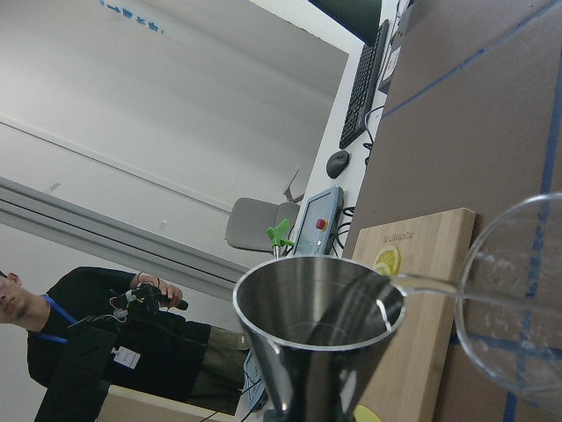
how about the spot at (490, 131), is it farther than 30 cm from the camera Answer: yes
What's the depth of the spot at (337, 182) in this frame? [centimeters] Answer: approximately 120.4 cm
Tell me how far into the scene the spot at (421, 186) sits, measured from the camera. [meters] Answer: approximately 0.578 m
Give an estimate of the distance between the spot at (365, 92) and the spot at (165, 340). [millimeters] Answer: approximately 1134 mm
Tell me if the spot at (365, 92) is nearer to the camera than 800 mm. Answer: no
